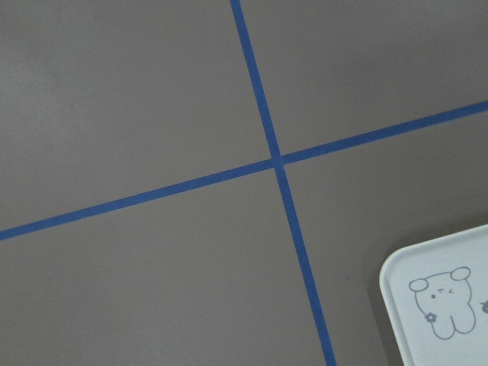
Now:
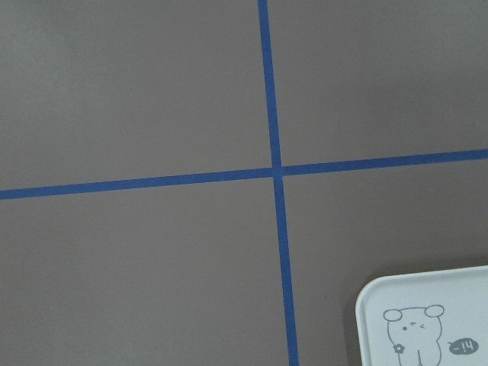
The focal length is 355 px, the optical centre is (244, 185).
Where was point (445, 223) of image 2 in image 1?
[456, 183]
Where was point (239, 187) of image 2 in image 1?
[242, 184]
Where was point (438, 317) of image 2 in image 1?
[465, 279]
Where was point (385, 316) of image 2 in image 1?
[411, 287]
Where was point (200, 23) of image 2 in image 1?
[176, 28]
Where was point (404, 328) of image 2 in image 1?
[432, 296]
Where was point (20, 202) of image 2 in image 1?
[32, 236]
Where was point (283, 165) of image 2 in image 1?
[282, 154]
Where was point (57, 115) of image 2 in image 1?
[53, 145]
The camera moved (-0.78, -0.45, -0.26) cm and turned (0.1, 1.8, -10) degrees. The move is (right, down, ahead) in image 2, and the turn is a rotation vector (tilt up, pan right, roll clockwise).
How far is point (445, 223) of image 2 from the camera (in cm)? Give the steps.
Match in image 1: (456, 183)
Lens distortion: small
With the camera's turn undone = (456, 183) rotated by (-0.1, -1.8, 10) degrees = (438, 219)
Disparity in x = 438 - 445 = -7 px, too small to triangulate
Depth ~ 35.8 cm
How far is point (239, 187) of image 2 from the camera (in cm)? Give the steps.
Match in image 1: (242, 184)
Lens distortion: small
With the camera's turn undone = (242, 184) rotated by (-0.1, -1.8, 10) degrees = (231, 183)
Disparity in x = 231 - 239 = -8 px, too small to triangulate
Depth ~ 37.1 cm
